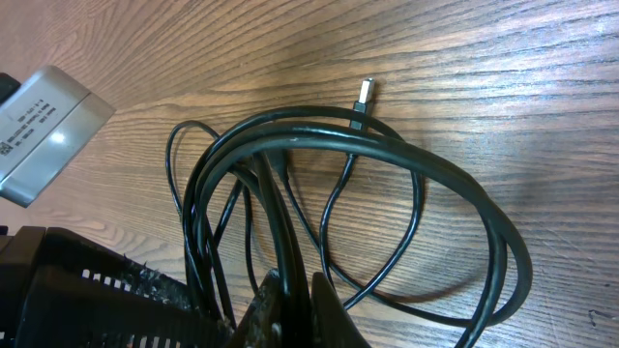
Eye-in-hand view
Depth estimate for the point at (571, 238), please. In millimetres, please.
Around 145 mm.
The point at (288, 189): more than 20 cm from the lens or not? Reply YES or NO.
YES
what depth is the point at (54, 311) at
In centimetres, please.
Looks like 9.4 cm.
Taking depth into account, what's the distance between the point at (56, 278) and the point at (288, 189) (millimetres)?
approx 162 mm
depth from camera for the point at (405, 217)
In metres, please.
Estimated at 0.192 m.
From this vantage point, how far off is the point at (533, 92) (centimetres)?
Close to 14.6 cm.
